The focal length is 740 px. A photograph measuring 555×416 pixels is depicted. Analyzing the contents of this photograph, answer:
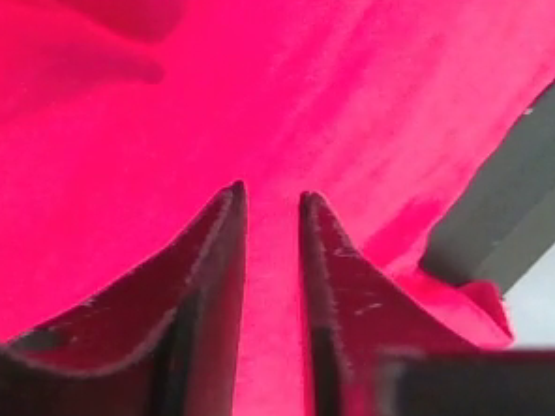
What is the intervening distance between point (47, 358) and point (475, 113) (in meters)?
0.237

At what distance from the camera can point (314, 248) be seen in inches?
4.35

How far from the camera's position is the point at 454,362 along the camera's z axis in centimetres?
3.4

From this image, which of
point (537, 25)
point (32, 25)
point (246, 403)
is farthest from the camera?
point (246, 403)

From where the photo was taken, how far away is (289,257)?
0.259 meters

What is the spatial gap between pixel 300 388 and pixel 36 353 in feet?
0.814

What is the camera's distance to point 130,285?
0.097 meters

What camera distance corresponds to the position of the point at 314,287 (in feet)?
0.319

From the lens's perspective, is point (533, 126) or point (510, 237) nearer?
point (533, 126)

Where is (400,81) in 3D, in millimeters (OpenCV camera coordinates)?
(41, -42, 241)

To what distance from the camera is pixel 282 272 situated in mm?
262

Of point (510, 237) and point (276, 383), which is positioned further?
point (510, 237)

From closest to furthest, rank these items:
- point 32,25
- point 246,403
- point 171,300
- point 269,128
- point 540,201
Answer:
point 171,300, point 32,25, point 269,128, point 246,403, point 540,201

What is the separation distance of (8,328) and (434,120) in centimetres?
15.8

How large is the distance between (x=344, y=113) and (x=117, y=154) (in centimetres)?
7.8

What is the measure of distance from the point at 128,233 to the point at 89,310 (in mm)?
122

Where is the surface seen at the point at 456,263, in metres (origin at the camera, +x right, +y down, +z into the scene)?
(0.082, 0.025, 0.340)

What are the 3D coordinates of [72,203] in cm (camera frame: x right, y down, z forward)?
(-5.3, -0.2, 19.1)

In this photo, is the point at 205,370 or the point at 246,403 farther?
the point at 246,403

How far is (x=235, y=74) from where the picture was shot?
197mm

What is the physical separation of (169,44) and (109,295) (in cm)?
10.0

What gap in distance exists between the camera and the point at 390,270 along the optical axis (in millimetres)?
300

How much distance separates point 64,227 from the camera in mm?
194
